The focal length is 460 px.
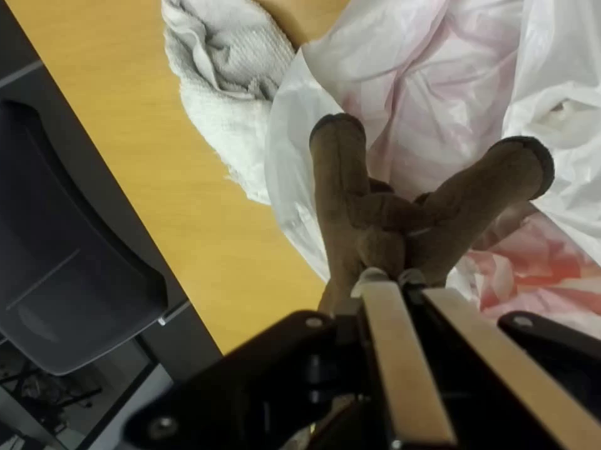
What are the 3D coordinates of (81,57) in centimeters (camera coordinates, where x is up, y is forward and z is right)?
(21.8, 59.9, -28.3)

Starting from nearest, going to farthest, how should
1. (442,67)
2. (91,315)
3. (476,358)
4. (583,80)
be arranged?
(476,358) < (583,80) < (442,67) < (91,315)

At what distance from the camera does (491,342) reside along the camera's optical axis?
4.12 inches

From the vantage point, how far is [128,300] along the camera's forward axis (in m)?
0.96

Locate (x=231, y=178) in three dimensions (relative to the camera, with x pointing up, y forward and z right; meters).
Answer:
(0.060, 0.595, -0.089)

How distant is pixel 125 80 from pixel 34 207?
1.413 ft

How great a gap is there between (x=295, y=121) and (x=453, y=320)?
11.66 inches

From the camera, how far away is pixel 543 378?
0.300ft

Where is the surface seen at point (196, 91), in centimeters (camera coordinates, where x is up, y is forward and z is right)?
(13.0, 44.9, -10.1)

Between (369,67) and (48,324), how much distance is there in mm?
840

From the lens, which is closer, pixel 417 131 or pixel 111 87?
pixel 417 131

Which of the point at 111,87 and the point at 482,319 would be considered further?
the point at 111,87

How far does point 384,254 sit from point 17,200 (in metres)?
0.90

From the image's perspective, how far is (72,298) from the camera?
36.48 inches

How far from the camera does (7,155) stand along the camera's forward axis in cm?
84.7

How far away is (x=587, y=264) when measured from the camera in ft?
1.25

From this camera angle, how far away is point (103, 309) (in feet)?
3.11

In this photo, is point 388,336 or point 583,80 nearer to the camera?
point 388,336

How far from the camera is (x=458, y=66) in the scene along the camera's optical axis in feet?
1.27

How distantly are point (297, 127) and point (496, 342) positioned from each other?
1.020 ft

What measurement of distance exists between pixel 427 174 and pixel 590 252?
0.18 metres

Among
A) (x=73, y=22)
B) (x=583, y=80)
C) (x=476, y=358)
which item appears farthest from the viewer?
(x=73, y=22)

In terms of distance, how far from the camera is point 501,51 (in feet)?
1.20
